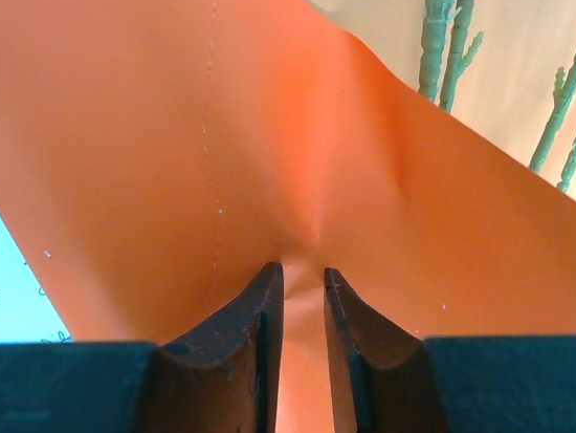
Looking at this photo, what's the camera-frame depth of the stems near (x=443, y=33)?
5.8 inches.
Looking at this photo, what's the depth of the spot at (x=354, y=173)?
6.1 inches.
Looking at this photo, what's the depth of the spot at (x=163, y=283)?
5.7 inches.
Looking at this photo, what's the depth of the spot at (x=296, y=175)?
5.9 inches.
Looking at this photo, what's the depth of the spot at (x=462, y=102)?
6.4 inches.
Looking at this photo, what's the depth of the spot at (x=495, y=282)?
6.7 inches.
